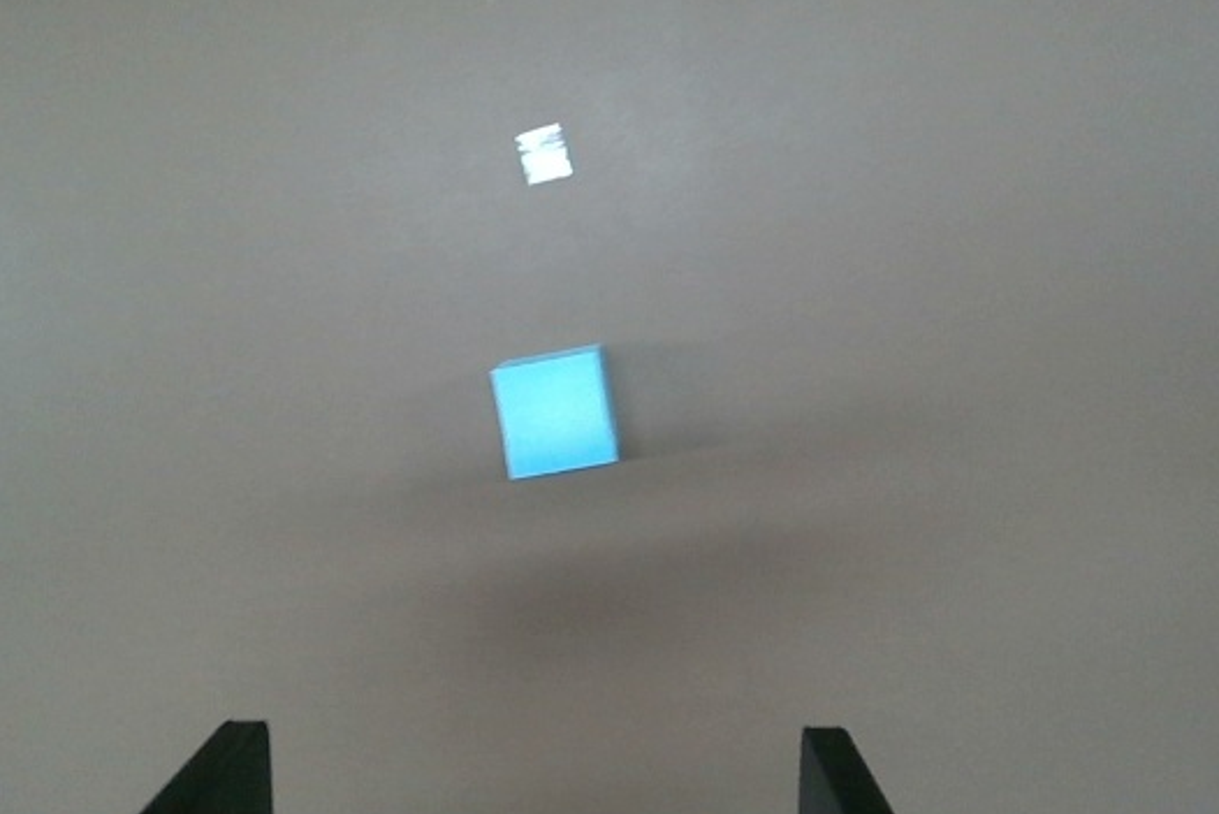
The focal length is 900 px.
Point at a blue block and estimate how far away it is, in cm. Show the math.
Position in the image: (555, 411)
Endpoints: (545, 356), (565, 470)
Size in pixels = √((565 − 545)² + (470 − 356)²) = 116 px
Actual size ≈ 6.5 cm
Distance from the camera = focal length × actual size / size in pixels = 900 × 6.5 / 116 = 50.4 cm
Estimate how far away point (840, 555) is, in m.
0.56
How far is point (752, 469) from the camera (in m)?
0.55
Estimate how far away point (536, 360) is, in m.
0.54
